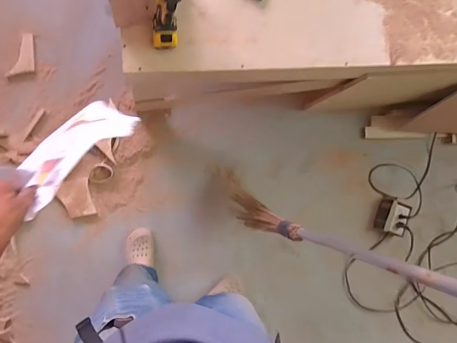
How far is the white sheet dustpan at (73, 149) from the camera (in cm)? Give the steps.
Endpoints: (25, 215), (139, 119)
Actual size: about 32.4 cm
Apparent size = sqrt((139 - 25)^2 + (215 - 119)^2) = 149 px
Focal length: about 330 px
Depth = focal length * actual size / apparent size = 330 * 32.4 / 149 = 71.8 cm
